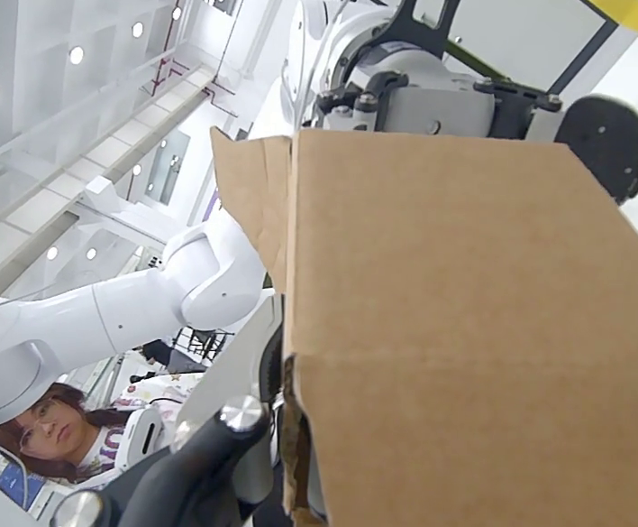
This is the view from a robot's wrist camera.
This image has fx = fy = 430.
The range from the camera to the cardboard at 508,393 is 7 centimetres.
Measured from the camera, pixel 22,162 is 486 centimetres away.
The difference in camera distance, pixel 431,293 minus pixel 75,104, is -520 centimetres.
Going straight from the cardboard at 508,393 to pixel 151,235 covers 581 centimetres.
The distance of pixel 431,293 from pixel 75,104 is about 636 centimetres.
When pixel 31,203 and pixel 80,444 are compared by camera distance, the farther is pixel 31,203.
